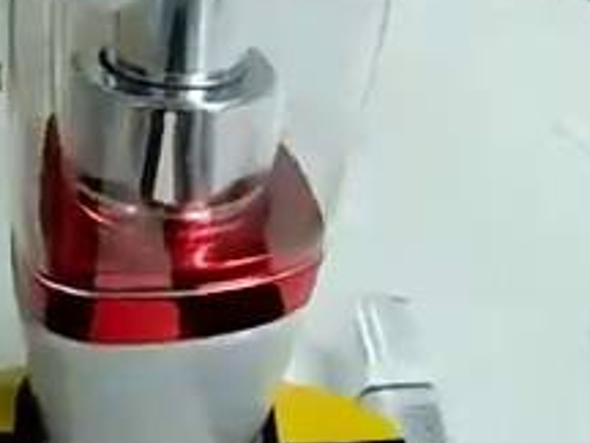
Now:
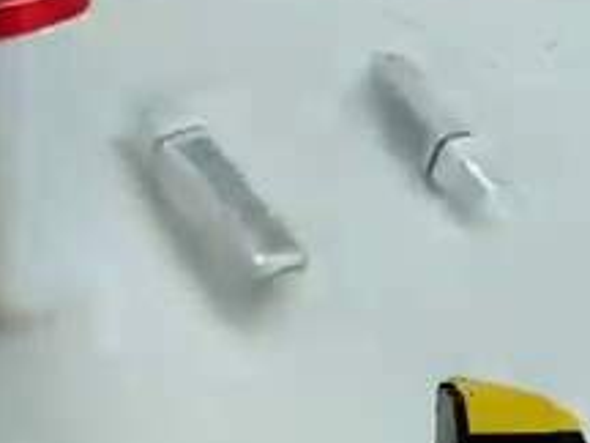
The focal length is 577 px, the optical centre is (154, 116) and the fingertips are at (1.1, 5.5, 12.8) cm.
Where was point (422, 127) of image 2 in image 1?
out of view
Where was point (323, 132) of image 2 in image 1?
[564, 395]
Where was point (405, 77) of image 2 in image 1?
out of view
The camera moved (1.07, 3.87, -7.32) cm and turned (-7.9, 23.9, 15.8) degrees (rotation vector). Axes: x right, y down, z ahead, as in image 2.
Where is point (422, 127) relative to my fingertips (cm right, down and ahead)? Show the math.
In image 1: out of view, so can't triangulate
Estimated depth ~ 28.7 cm
Right of the camera ~ 14.4 cm
Down from the camera ~ 0.6 cm
From the fingertips = (right, down, depth) - fingertips = (14.4, 0.6, 28.7) - (1.1, 5.5, 12.8) = (13.3, -4.9, 15.9) cm
Between the fingers? no
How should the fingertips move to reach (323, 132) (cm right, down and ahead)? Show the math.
In image 1: (564, 395)
Lens distortion: too large to triangulate
Estimated depth ~ 31.7 cm
Right of the camera ~ 9.6 cm
Down from the camera ~ 0.9 cm
From the fingertips = (right, down, depth) - fingertips = (9.6, 0.9, 31.7) - (1.1, 5.5, 12.8) = (8.5, -4.6, 18.9) cm
Between the fingers? no
